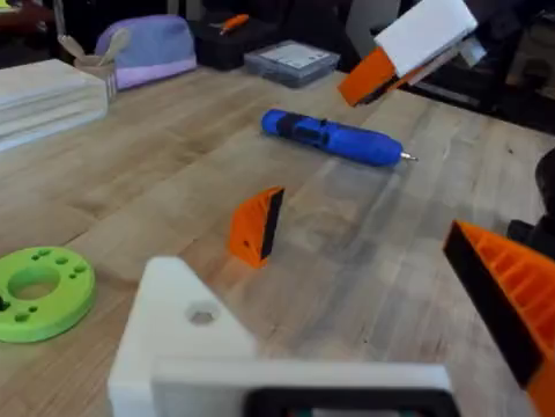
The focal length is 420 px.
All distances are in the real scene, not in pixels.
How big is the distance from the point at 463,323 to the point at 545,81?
5.728ft

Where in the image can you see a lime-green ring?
[34, 289]

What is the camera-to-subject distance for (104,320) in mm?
330

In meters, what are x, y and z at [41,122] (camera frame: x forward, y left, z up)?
(0.540, 0.312, 0.113)

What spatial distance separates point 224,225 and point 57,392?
8.83 inches

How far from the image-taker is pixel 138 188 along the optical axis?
1.585 feet

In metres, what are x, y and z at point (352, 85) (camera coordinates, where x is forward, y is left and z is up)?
(0.349, -0.060, 0.100)

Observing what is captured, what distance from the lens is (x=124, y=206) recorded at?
1.480 ft

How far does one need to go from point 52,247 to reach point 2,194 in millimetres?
111

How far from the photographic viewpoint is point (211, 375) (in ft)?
0.276

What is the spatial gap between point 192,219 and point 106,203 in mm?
96

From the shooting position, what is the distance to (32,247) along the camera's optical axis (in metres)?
0.381

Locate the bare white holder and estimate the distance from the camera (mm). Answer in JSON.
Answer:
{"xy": [177, 336], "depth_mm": 101}

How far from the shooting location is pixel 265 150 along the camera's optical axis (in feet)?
1.993

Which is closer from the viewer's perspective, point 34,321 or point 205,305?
point 205,305

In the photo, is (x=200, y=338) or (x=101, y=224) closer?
(x=200, y=338)

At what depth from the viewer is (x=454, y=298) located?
416 mm

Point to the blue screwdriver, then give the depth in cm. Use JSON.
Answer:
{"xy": [333, 137], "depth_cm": 60.3}

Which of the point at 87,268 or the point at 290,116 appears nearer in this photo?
the point at 87,268

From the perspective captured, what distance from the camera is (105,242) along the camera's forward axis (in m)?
0.401
